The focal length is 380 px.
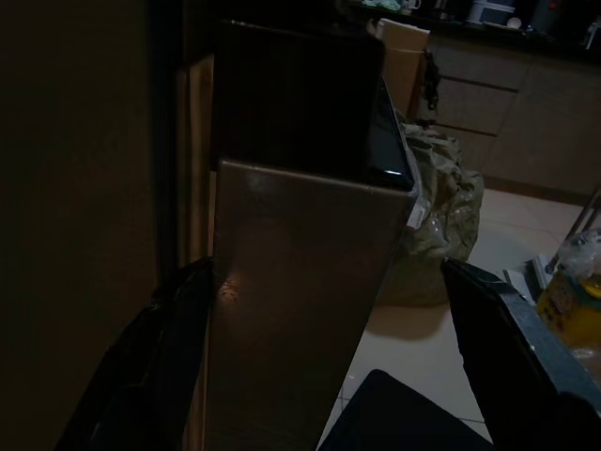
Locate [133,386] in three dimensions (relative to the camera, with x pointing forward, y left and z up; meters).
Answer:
(0.063, 0.029, -0.027)

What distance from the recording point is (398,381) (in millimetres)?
994

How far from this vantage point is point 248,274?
0.099 meters

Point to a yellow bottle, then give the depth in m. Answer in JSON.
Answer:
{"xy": [574, 300], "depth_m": 1.090}

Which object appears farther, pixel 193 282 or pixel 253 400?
pixel 253 400

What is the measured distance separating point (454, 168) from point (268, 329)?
1.106m

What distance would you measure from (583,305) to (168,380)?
4.265 ft

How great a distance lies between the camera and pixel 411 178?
9.1 centimetres

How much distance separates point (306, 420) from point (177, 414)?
2.90 inches

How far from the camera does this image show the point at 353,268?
0.321ft

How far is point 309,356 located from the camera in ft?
0.382

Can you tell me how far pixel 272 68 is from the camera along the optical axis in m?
0.076

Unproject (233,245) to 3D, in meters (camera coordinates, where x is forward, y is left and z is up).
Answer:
(0.094, 0.018, -0.005)

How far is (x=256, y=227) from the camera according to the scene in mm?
91

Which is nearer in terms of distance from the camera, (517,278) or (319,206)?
(319,206)

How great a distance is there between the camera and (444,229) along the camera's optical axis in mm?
1062

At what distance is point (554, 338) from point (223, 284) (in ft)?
0.247

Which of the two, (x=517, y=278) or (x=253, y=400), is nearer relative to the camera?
(x=253, y=400)
